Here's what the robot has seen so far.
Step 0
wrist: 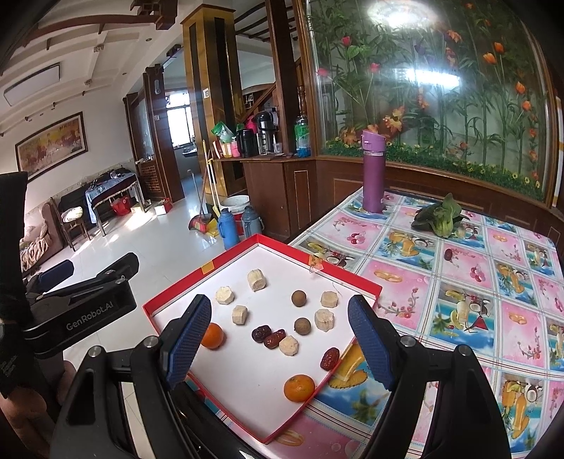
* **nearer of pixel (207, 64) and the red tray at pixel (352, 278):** the red tray at pixel (352, 278)
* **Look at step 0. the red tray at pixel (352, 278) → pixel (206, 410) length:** 27 centimeters
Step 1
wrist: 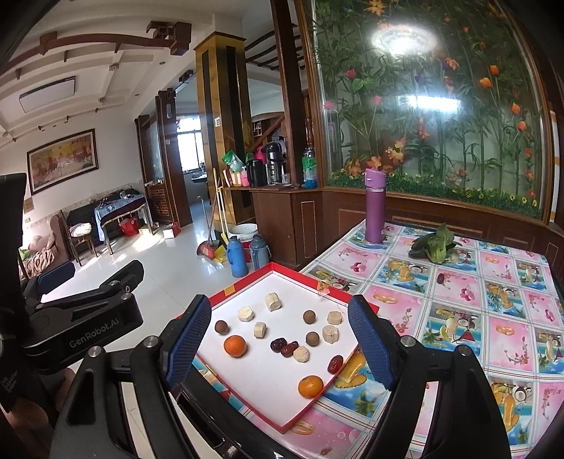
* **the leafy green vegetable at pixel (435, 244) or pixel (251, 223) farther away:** pixel (251, 223)
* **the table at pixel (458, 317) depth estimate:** 29 centimeters
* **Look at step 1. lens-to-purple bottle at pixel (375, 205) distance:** 59 centimeters
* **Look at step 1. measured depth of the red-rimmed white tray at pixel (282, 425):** 19 centimeters
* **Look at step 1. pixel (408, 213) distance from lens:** 122 centimeters
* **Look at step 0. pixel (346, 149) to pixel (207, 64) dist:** 155 centimeters
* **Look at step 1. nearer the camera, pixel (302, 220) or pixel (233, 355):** pixel (233, 355)
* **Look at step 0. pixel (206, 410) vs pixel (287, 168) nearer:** pixel (206, 410)
